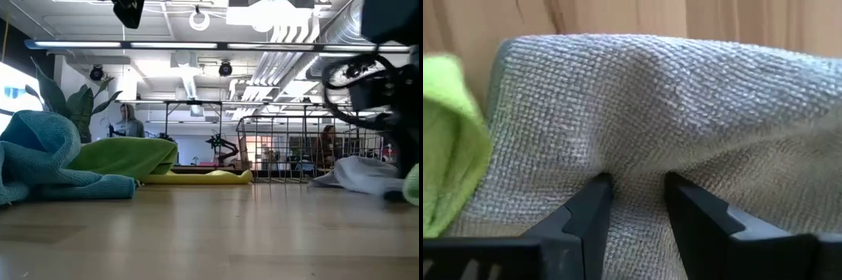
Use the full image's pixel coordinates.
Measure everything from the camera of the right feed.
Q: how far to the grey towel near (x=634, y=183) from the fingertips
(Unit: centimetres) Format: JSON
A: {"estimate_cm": 0.6}
